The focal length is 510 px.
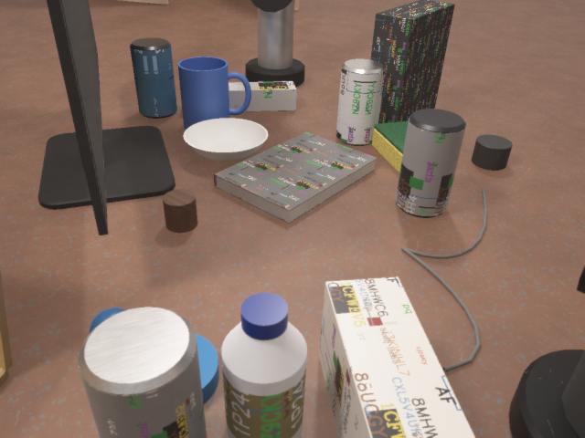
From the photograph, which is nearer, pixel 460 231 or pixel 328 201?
pixel 460 231

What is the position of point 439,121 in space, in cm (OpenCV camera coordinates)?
(16.9, -11.2, 58.4)

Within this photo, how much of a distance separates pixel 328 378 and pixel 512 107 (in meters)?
0.78

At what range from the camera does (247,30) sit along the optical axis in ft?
4.70

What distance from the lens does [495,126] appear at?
0.90 metres

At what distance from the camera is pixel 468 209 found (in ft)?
2.16

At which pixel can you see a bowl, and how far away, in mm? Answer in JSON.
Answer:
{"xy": [226, 139], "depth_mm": 803}

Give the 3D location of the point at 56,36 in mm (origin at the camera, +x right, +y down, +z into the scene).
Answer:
(-168, -130, 359)

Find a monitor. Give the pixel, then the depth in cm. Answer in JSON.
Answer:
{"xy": [123, 147], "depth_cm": 75.7}

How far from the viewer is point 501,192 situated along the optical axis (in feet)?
2.28

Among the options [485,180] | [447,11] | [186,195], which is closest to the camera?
[186,195]

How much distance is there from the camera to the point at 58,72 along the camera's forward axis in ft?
3.52

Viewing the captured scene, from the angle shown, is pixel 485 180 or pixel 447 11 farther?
pixel 447 11

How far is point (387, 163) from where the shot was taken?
29.92 inches

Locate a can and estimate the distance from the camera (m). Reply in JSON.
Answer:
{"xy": [429, 161], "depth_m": 0.591}

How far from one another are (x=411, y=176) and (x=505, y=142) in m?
0.23

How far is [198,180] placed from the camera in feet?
2.30

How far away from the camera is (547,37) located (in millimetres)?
1466

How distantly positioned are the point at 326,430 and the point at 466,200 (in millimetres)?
404

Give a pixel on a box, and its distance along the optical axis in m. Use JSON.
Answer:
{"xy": [410, 56], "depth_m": 0.775}

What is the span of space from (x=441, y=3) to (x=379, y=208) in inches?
16.63
